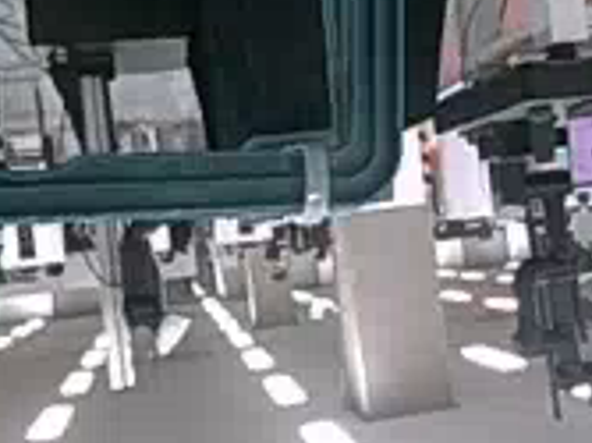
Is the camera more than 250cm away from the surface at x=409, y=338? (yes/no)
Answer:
yes
